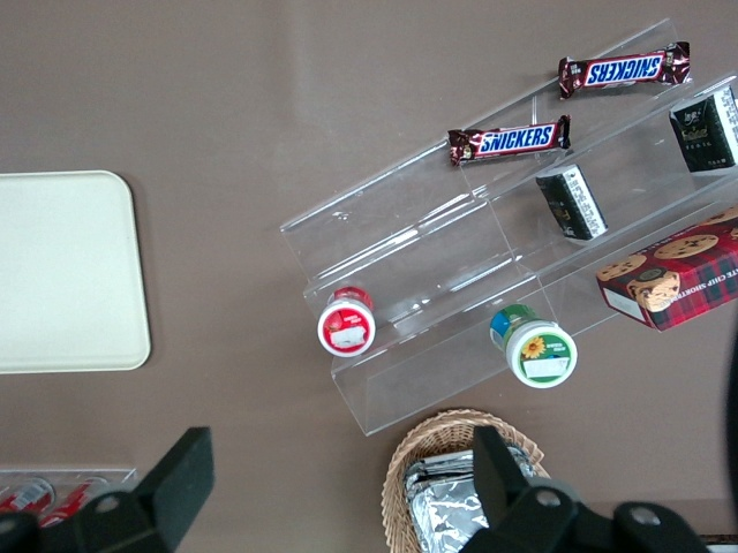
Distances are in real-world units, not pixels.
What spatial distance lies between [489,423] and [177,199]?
1.597 ft

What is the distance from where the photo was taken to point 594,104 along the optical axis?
0.537 metres

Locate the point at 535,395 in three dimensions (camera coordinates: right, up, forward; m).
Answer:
(0.211, -0.163, 0.607)

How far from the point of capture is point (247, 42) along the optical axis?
0.530m

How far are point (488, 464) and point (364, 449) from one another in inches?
21.20

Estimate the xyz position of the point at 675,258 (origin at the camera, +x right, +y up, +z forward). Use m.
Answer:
(0.242, 0.012, 0.374)

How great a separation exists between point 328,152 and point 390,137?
77mm

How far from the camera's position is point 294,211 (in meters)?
0.562

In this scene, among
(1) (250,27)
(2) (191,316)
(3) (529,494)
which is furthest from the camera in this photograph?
(2) (191,316)

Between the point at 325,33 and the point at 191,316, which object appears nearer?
the point at 325,33

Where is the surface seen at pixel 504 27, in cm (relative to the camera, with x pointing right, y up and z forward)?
(14.7, 28.2, 52.6)

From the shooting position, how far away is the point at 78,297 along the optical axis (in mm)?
590

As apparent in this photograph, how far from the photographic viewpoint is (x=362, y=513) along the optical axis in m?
0.637

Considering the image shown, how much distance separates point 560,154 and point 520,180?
0.051 metres

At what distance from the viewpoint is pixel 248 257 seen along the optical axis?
0.574 metres

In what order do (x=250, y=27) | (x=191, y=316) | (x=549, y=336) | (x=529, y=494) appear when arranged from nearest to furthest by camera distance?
(x=529, y=494)
(x=549, y=336)
(x=250, y=27)
(x=191, y=316)

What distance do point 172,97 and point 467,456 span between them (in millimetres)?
559

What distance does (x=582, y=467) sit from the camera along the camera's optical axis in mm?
627

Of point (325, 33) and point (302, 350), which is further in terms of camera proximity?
point (302, 350)

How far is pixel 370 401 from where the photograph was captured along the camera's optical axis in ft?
1.735

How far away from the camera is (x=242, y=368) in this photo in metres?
0.602

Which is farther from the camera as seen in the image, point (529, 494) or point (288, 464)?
point (288, 464)

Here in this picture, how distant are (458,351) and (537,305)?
0.117 meters
